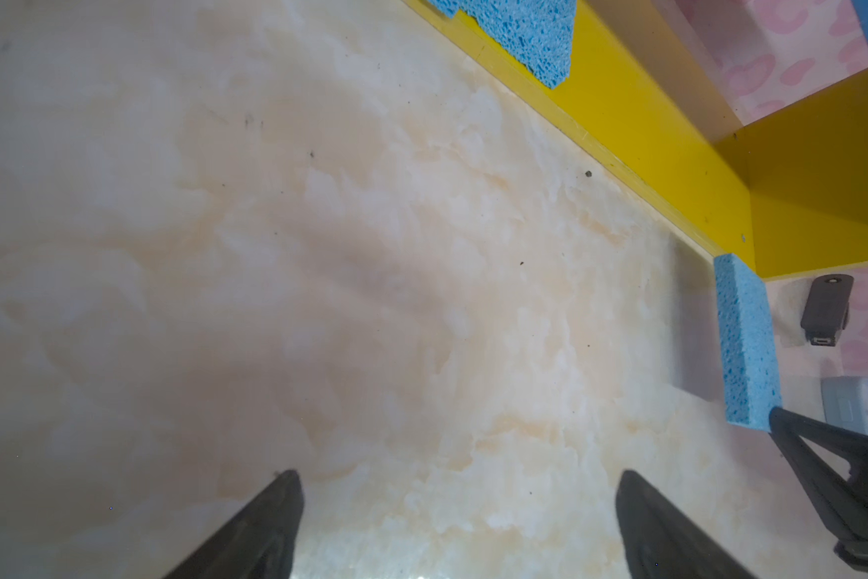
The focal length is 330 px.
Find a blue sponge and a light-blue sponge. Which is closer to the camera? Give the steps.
Blue sponge: at (749, 358), depth ≈ 25.7 cm
Light-blue sponge: at (533, 26), depth ≈ 19.7 cm
Comparison: 19.7 < 25.7
Closer: light-blue sponge
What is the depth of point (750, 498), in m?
0.314
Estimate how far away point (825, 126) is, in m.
0.356
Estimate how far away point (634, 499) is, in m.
0.085
